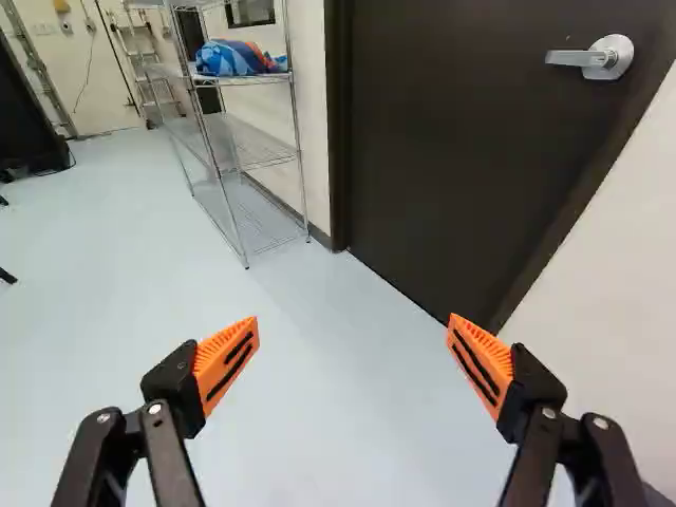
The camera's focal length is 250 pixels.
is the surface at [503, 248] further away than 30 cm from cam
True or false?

true

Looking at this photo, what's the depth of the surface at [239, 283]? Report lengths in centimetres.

Maybe 133.6 cm.

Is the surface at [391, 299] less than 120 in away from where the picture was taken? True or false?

true

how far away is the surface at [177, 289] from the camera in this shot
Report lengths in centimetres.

About 130.2 cm from the camera.

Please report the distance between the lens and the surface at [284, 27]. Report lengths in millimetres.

954 mm, roughly.

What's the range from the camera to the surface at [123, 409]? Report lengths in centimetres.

86.8 cm or so.

